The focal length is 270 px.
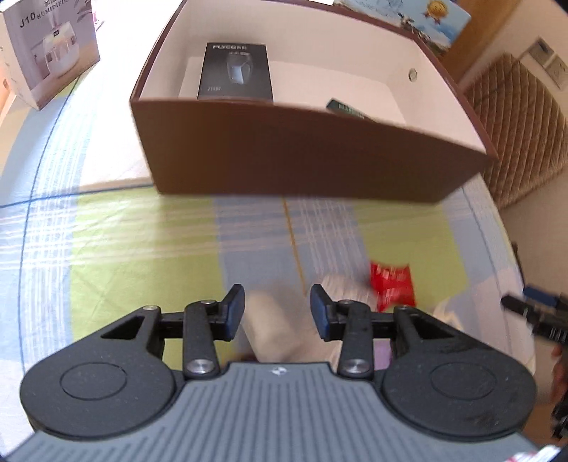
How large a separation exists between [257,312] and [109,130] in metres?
0.26

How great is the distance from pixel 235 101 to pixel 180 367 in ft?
0.65

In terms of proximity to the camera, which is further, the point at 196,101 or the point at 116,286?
the point at 116,286

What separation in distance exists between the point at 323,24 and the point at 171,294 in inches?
15.24

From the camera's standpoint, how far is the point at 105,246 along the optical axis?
0.679 ft

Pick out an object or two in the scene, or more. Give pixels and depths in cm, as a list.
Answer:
- pale plastic cup (275, 326): 19.1 cm
- black product carton (235, 72): 26.2 cm

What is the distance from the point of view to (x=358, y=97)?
361mm

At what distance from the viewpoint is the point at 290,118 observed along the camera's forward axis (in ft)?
0.53

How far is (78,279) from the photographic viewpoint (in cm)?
18.8

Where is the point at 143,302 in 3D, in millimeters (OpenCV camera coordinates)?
(-114, 65, 197)

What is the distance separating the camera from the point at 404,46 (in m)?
0.32

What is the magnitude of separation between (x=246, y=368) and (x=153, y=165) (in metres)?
0.18

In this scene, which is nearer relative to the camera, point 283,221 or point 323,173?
point 323,173

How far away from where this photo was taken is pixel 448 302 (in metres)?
0.26

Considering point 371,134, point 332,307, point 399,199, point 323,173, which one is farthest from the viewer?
point 399,199

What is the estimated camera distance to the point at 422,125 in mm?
327

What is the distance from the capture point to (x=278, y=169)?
218 mm

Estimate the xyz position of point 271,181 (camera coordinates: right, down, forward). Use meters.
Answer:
(-0.006, -0.040, 0.236)
